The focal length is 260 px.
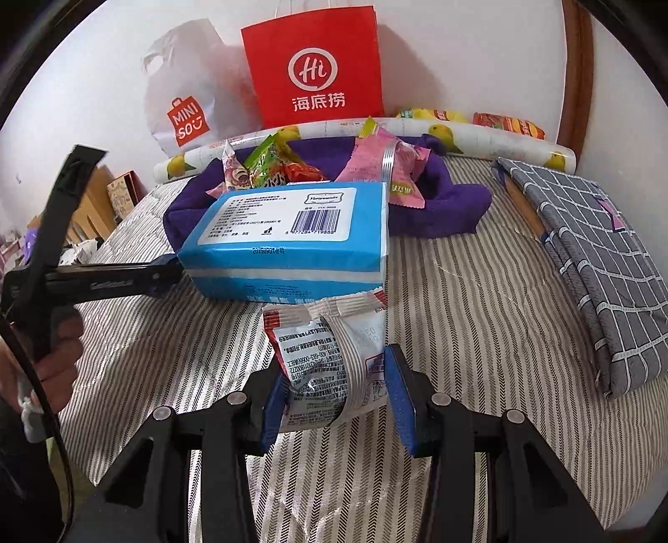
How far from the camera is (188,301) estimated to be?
0.695 feet

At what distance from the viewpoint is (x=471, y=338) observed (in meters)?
0.162

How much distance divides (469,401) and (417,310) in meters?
0.077

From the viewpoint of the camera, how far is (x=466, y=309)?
0.181 m

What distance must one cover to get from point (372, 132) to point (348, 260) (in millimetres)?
216

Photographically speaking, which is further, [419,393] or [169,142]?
[169,142]

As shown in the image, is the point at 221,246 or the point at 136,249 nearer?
the point at 221,246

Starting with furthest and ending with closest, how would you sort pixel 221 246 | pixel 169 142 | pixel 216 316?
pixel 169 142
pixel 216 316
pixel 221 246

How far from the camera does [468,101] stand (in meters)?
0.403

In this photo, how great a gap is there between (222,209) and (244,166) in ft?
0.386

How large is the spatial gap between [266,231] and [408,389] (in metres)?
0.132

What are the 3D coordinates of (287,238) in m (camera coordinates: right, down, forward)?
(-0.033, -0.029, 0.159)

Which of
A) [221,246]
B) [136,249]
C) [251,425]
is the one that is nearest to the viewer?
[251,425]

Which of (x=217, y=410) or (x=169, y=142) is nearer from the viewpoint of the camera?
(x=217, y=410)

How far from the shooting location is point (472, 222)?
22.2 cm

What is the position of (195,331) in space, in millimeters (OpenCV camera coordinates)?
(-120, 39, 188)

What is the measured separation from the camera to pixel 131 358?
17.3cm

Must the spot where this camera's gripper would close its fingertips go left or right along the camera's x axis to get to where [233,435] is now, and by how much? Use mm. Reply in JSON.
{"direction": "left", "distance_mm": 30}

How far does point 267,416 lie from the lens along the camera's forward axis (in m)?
0.070

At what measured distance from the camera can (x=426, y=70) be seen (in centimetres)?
37.2

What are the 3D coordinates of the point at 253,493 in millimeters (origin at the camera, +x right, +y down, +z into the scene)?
(-51, 123, 108)

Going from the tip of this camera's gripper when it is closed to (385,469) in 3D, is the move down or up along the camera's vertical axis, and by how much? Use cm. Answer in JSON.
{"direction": "down", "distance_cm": 6.7}

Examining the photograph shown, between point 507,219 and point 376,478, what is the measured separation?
0.940ft

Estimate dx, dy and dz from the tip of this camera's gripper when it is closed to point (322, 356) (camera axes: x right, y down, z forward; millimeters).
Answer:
(-8, -8, -29)

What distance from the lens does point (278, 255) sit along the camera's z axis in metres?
0.159

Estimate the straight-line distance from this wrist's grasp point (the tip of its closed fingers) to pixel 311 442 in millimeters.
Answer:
59

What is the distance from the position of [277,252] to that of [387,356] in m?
0.093
